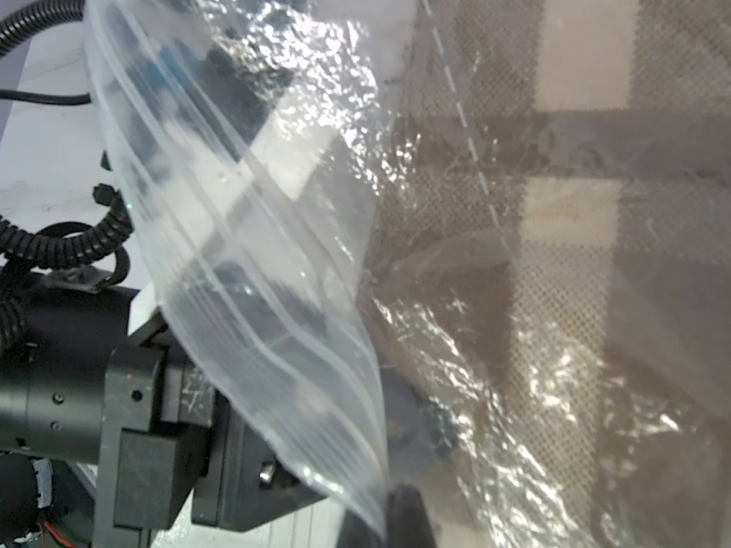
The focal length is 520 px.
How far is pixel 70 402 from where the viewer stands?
172mm

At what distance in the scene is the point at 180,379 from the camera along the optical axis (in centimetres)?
15.7

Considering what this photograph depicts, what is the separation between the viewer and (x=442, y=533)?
0.796 feet

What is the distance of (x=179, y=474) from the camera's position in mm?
158

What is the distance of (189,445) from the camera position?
6.44 inches

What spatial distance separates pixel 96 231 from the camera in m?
0.188

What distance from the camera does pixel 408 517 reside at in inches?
3.42

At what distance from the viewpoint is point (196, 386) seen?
160 mm

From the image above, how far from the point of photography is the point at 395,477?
23.9cm
